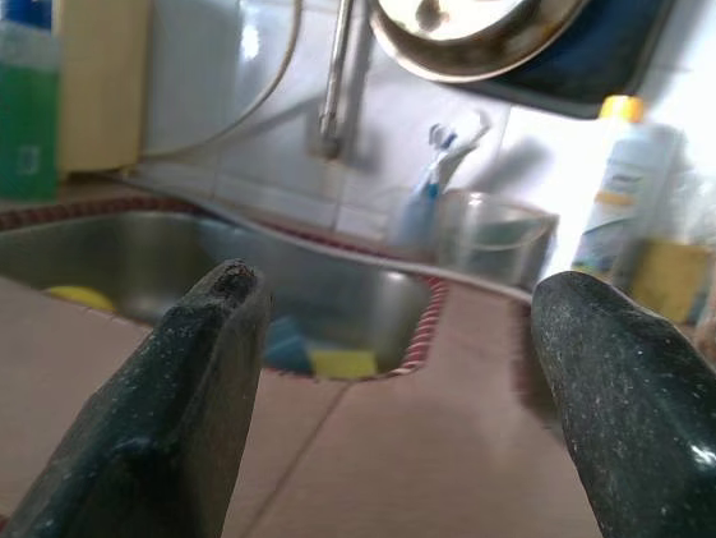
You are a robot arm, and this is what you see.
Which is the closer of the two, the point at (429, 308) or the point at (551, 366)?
the point at (551, 366)
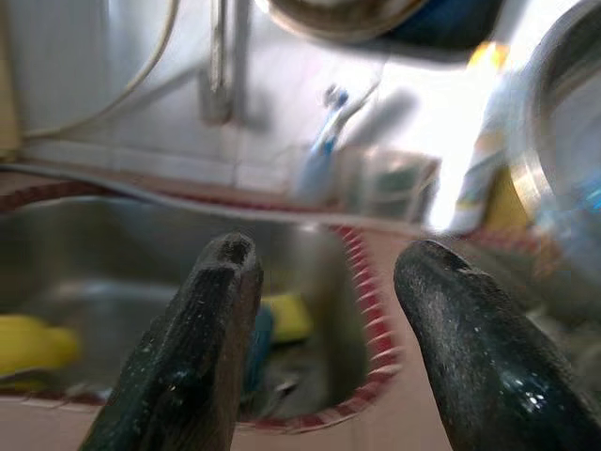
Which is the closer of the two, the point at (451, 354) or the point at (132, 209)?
the point at (451, 354)
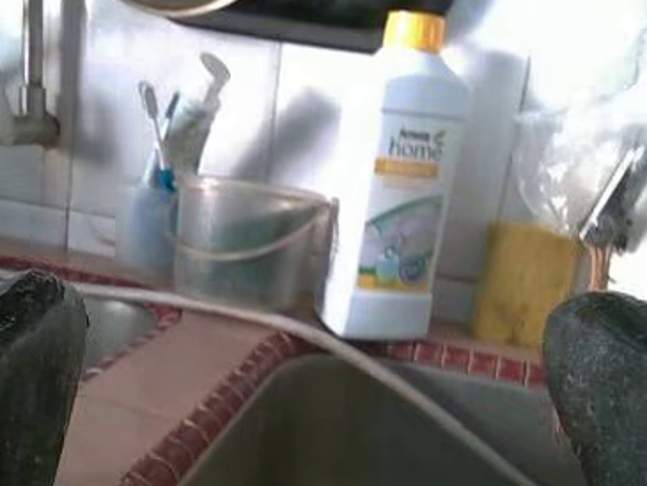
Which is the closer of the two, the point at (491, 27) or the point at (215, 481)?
the point at (215, 481)
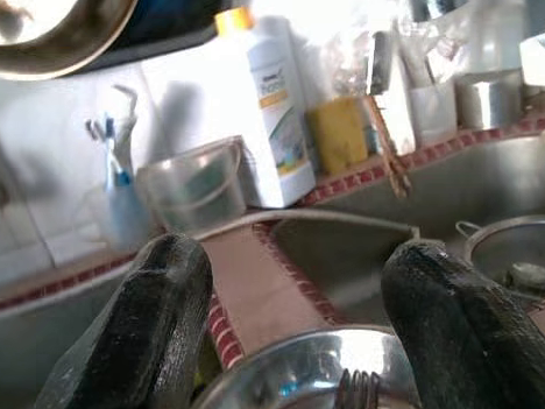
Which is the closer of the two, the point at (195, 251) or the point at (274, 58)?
the point at (195, 251)
